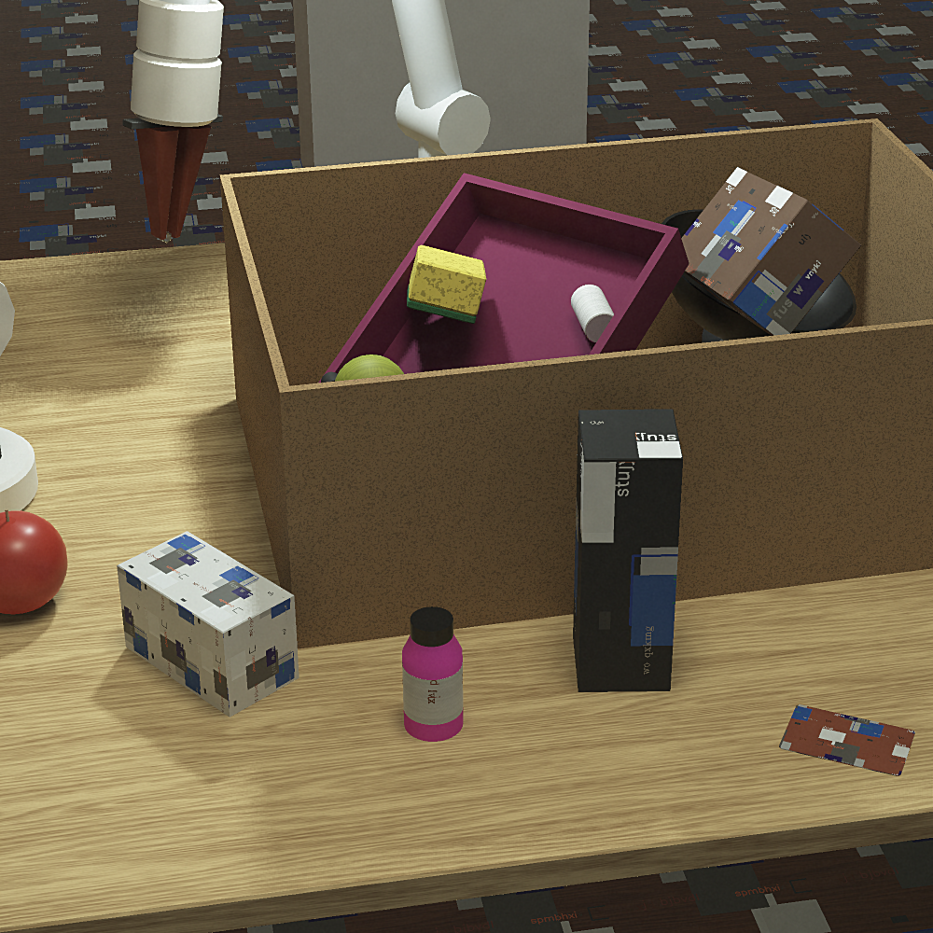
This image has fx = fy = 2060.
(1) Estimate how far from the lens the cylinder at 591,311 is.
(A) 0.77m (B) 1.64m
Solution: B
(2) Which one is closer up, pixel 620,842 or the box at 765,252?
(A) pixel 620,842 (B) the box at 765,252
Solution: A
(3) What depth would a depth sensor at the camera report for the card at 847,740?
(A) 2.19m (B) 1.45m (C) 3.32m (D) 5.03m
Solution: B
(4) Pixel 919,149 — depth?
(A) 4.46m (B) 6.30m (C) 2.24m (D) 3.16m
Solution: A
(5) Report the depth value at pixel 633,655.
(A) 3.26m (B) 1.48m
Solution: B
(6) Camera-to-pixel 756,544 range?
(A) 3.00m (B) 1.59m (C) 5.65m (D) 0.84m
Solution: B
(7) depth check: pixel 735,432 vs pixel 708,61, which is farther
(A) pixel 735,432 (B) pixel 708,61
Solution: B
